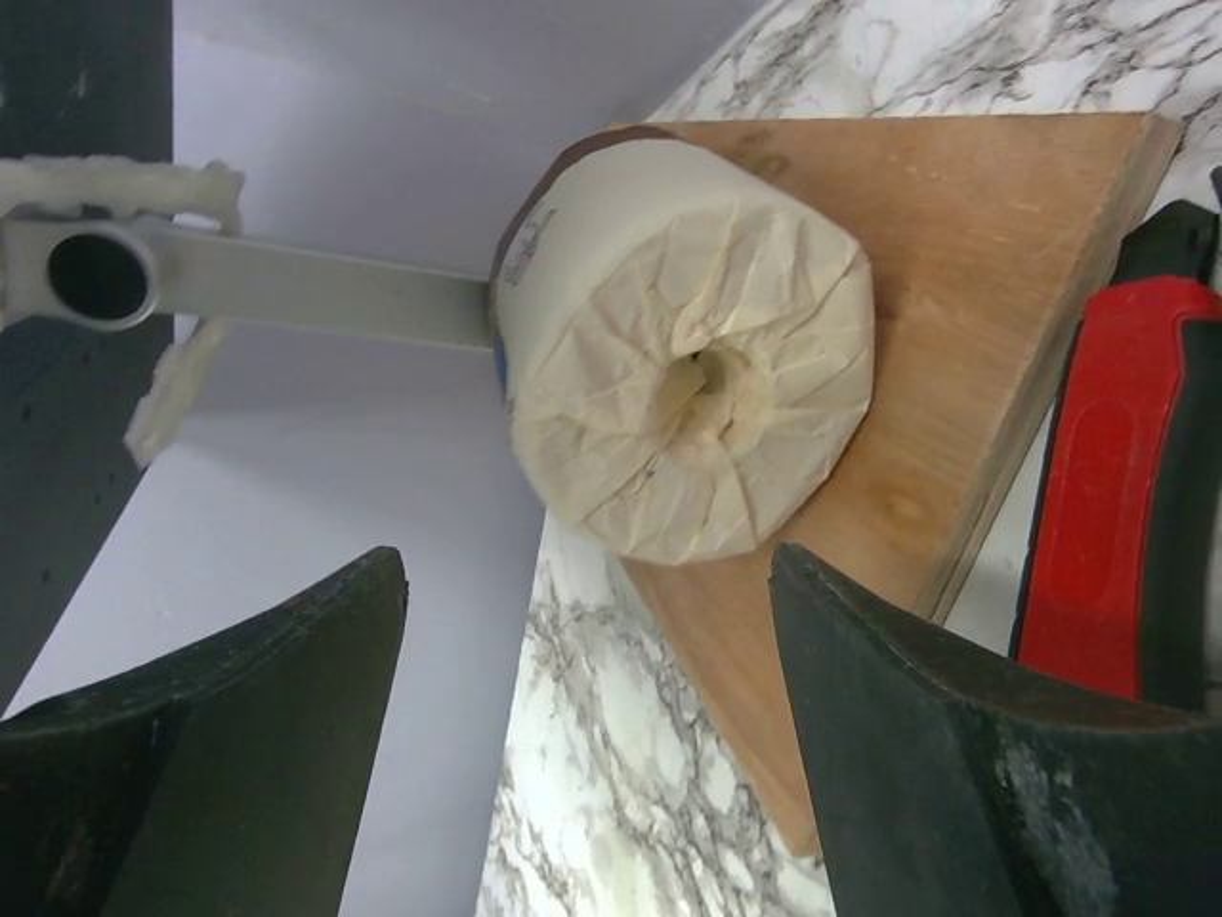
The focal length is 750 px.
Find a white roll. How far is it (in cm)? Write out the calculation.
Location: (684, 314)
Endpoints: (569, 523), (765, 184)
Apparent size = √((765 − 569)² + (523 − 184)²) = 392 px
Real size ≈ 11.2 cm
Distance from the camera = focal length × real size / apparent size = 750 × 11.2 / 392 = 21.4 cm
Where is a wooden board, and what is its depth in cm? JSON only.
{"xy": [990, 220], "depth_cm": 20.2}
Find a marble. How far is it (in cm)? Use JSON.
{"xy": [631, 812], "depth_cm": 36.5}
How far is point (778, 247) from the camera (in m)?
0.203
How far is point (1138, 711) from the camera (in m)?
0.067
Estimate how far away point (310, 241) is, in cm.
54.2
